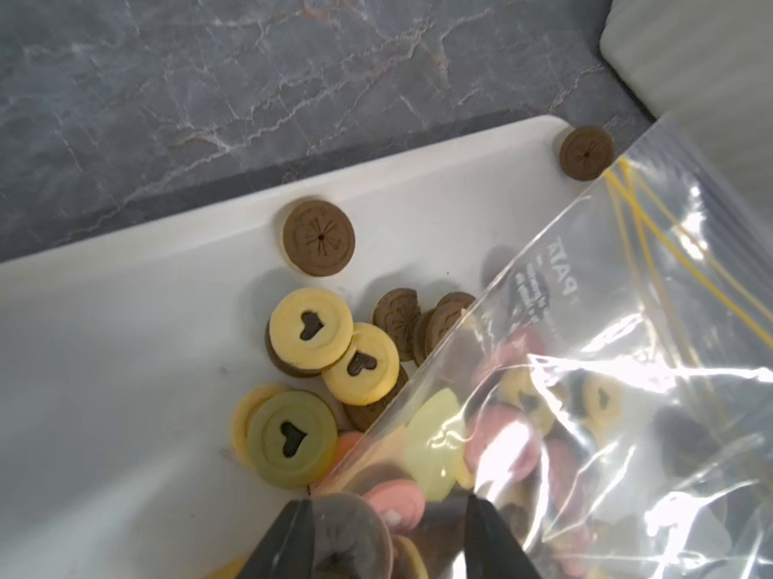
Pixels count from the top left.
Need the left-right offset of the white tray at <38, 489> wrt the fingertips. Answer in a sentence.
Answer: In the left-right direction, the white tray at <38, 489> is displaced from the claw by 10.6 cm left.
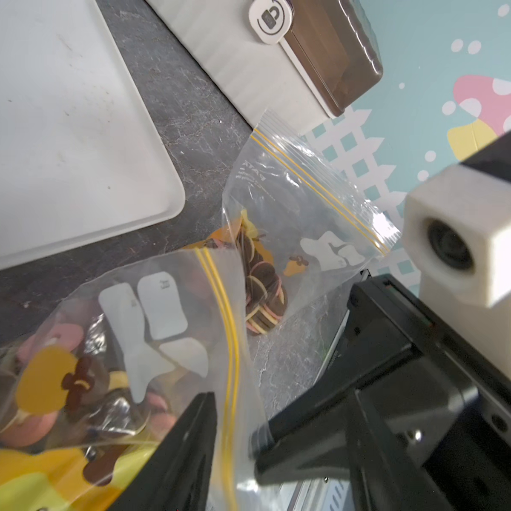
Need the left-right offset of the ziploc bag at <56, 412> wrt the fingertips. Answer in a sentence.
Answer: In the left-right direction, the ziploc bag at <56, 412> is displaced from the claw by 9.7 cm left.
